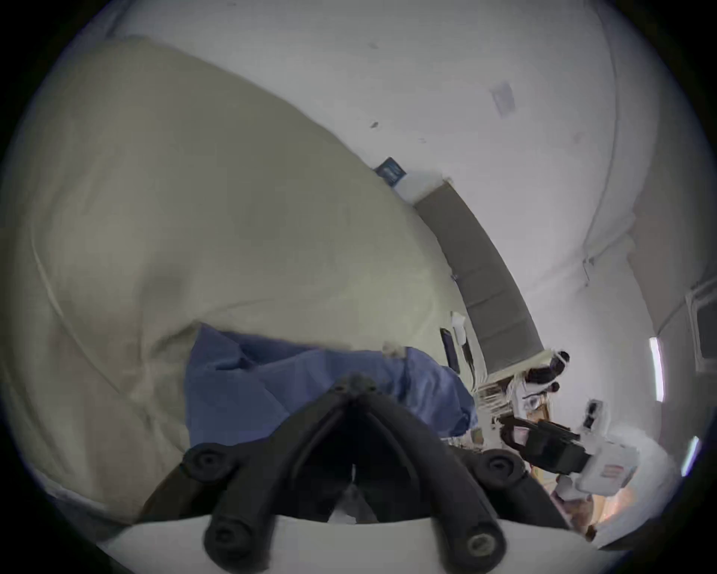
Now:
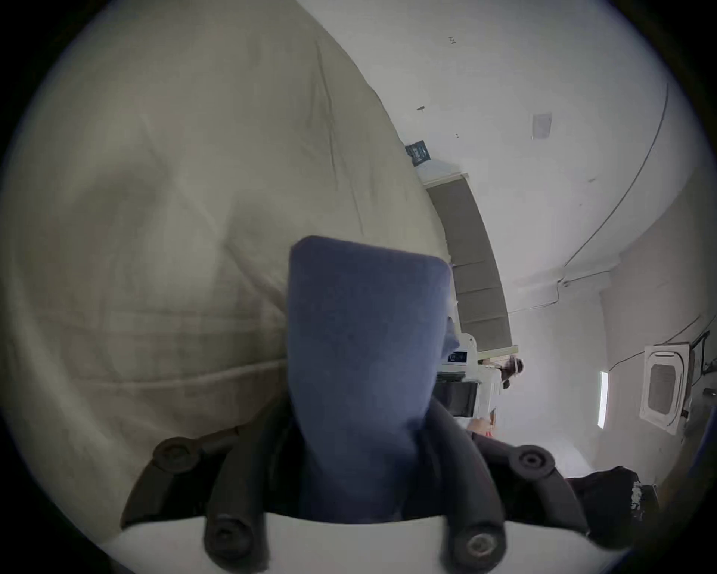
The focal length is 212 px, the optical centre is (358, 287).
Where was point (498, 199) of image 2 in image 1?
[493, 194]
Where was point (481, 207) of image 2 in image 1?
[479, 209]
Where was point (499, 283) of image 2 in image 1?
[513, 282]
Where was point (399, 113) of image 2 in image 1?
[356, 138]
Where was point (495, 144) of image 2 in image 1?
[465, 136]
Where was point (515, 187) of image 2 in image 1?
[505, 175]
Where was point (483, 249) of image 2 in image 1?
[485, 250]
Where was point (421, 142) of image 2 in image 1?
[390, 160]
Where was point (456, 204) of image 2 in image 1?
[445, 212]
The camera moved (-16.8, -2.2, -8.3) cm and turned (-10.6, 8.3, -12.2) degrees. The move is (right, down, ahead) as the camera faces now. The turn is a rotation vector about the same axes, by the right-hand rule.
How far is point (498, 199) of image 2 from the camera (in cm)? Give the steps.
Match in image 1: (493, 194)
Lens distortion: too large to triangulate
Estimated depth ~ 153.2 cm
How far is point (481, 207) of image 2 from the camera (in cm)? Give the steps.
Match in image 1: (479, 209)
Lens distortion: too large to triangulate
Estimated depth ~ 165.5 cm
